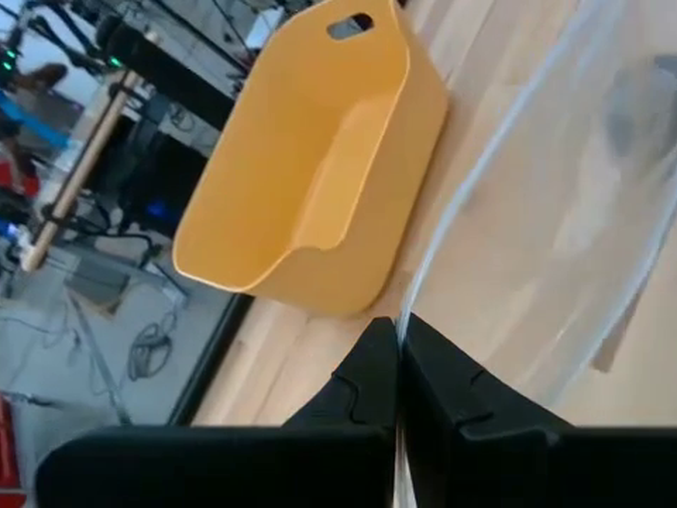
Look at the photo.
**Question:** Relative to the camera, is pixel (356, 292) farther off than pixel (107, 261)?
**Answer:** no

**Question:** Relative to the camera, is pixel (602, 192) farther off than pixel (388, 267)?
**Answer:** no

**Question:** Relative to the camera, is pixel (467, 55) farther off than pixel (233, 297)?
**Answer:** no

